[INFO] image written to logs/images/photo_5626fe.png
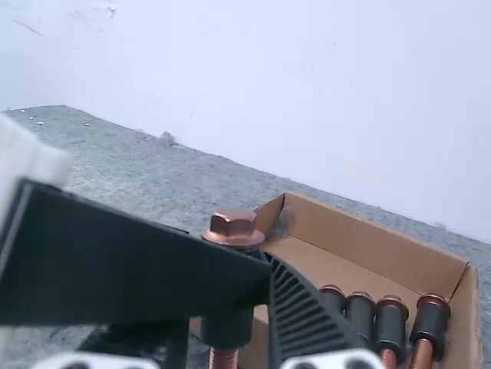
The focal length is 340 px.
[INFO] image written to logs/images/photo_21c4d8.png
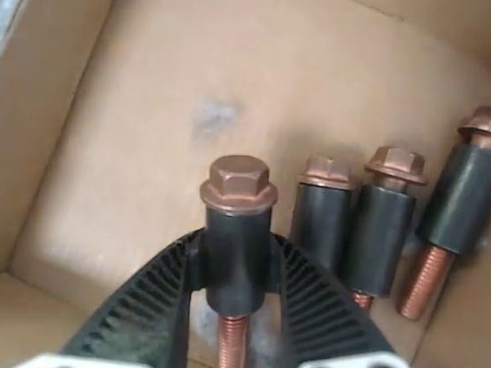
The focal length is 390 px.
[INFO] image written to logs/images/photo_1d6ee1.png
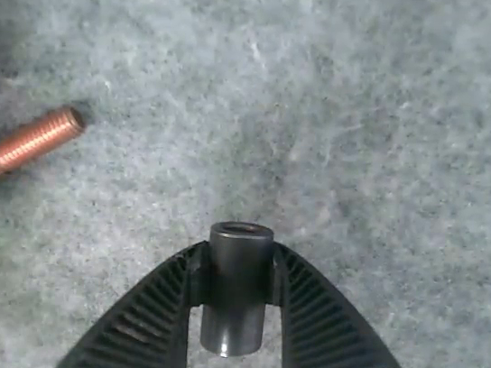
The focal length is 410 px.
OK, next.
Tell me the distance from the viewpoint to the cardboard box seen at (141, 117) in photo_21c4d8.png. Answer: Approx. 15.8 centimeters
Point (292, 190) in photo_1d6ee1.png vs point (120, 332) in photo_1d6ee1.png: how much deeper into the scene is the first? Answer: Approx. 4.9 centimeters
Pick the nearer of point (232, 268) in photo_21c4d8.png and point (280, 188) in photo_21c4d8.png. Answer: Point (232, 268) in photo_21c4d8.png
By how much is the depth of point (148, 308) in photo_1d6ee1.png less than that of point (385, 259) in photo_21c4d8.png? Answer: 3.1 centimeters
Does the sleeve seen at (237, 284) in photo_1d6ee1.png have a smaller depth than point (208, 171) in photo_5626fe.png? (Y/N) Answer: Y
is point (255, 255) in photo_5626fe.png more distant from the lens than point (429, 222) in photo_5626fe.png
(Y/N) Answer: N
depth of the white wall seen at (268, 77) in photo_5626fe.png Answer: Approx. 42.9 centimeters
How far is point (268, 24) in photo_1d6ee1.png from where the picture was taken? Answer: Approx. 13.0 centimeters
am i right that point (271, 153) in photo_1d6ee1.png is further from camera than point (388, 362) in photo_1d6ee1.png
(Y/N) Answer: Y
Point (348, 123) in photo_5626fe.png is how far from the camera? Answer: Approx. 40.0 centimeters
